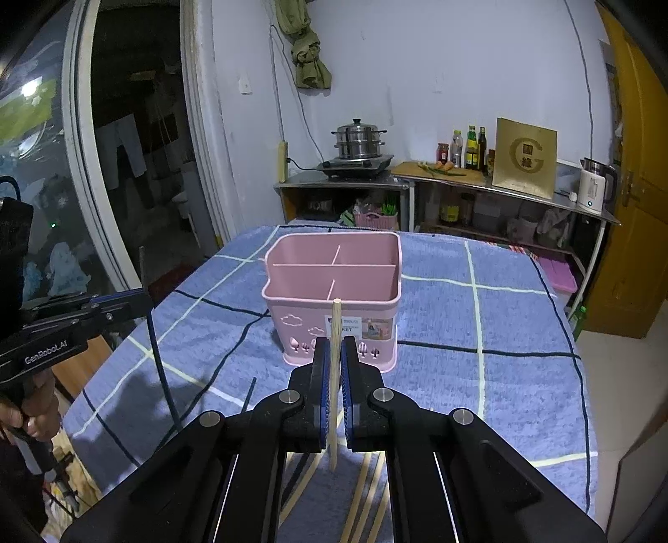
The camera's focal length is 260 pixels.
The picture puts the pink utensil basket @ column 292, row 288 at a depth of 30.5 cm.
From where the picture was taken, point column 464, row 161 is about 123.1 cm away.
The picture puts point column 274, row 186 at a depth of 135.1 cm.
